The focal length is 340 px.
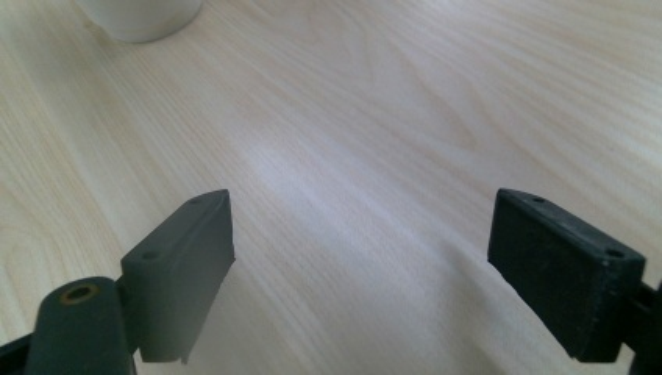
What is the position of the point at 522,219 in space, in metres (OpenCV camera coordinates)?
(0.047, 0.008, 0.082)

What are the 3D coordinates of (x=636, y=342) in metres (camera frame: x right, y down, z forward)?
(0.056, 0.029, 0.062)

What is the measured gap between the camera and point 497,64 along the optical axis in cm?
16.0

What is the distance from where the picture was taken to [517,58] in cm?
16.0

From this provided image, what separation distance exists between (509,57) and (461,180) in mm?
74

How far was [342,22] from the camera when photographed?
0.592ft

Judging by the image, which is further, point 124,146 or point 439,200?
point 124,146

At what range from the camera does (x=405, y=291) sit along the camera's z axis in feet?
0.39

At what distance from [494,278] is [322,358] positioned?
0.06 metres

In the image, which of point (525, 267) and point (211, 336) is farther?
point (211, 336)

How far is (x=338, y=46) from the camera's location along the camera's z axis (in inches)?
6.80

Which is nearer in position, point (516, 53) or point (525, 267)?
point (525, 267)

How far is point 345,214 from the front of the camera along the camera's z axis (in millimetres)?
132

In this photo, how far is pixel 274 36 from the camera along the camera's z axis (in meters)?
0.18

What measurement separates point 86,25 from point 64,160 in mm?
94

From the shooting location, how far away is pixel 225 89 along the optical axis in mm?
165

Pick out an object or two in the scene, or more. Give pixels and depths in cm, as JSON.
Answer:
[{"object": "single cup", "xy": [142, 17], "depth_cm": 17.5}]

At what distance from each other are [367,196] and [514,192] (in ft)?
0.19
